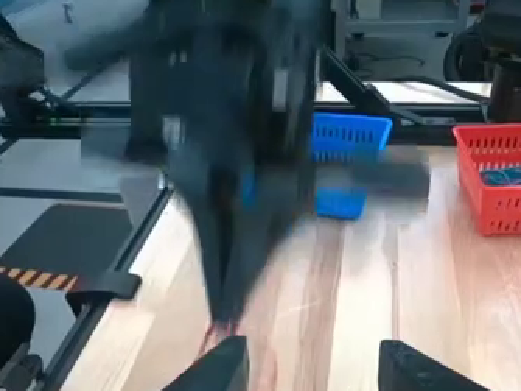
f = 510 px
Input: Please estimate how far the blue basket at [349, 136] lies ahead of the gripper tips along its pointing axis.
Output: 0.437 meters
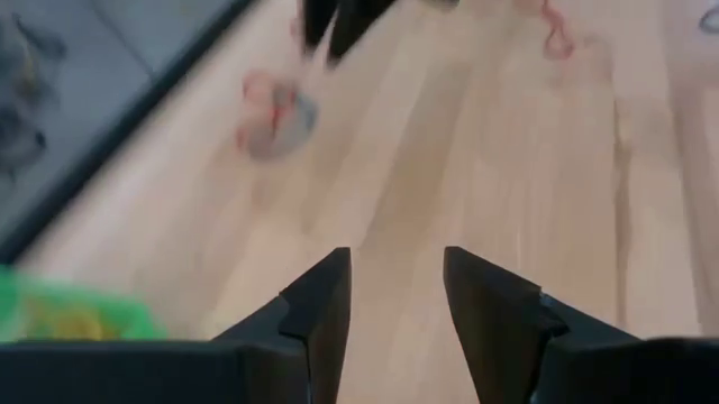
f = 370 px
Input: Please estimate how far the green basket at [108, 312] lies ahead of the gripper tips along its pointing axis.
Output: 0.102 meters
